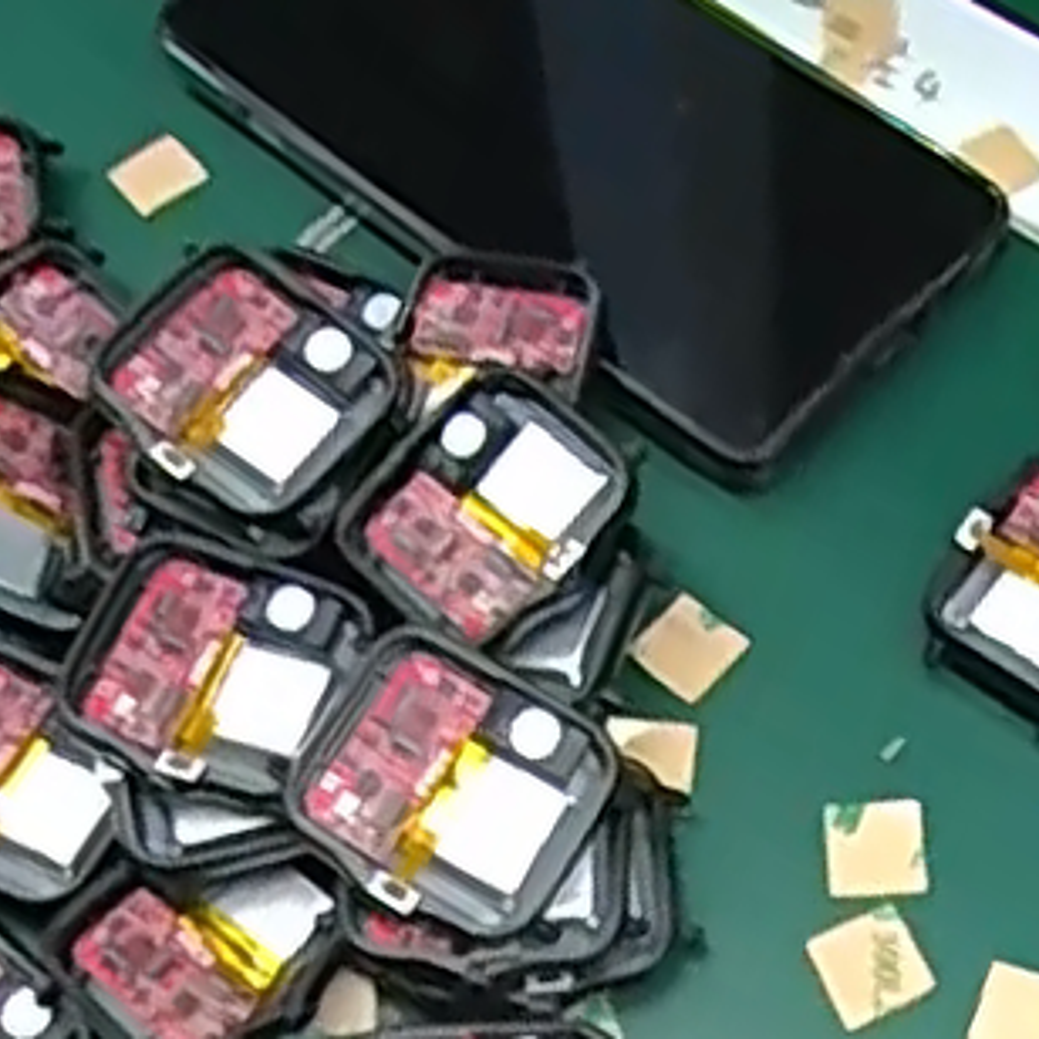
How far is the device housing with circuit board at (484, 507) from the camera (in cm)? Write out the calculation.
Edge pixels: (579, 412), (396, 612)
Physical size ~ 4.4 cm
Apparent size = sqrt((579 - 396)**2 + (612 - 412)**2) = 271 px
Focal length ~ 1900 px
Distance = focal length * physical size / apparent size = 1900 * 4.4 / 271 = 30.8 cm
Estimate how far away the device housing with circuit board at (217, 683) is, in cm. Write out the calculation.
Edge pixels: (282, 563), (157, 777)
Physical size ~ 3.9 cm
Apparent size = sqrt((282 - 157)**2 + (777 - 563)**2) = 248 px
Distance = focal length * physical size / apparent size = 1900 * 3.9 / 248 = 29.9 cm
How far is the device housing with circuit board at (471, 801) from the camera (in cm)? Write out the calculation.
Edge pixels: (316, 732), (567, 874)
Physical size ~ 4.3 cm
Apparent size = sqrt((567 - 316)**2 + (874 - 732)**2) = 288 px
Distance = focal length * physical size / apparent size = 1900 * 4.3 / 288 = 28.4 cm
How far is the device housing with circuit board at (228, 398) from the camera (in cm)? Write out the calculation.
Edge pixels: (144, 304), (343, 466)
Physical size ~ 4.2 cm
Apparent size = sqrt((343 - 144)**2 + (466 - 304)**2) = 257 px
Distance = focal length * physical size / apparent size = 1900 * 4.2 / 257 = 31.1 cm
